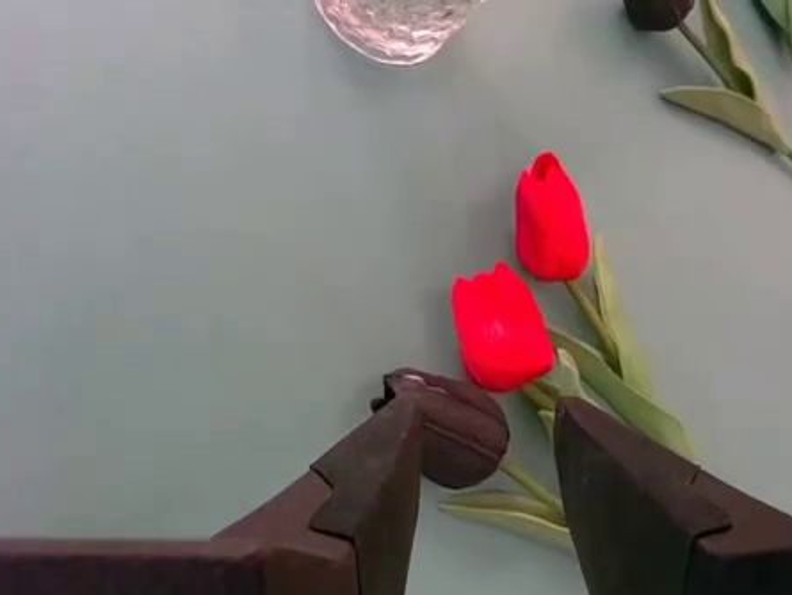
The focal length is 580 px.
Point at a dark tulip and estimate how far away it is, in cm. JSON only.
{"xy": [463, 417], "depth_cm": 18.5}
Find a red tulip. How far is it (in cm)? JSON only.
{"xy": [499, 323], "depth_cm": 20.5}
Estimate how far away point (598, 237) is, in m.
0.26
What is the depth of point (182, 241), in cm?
18.3
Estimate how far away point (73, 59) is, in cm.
17.9
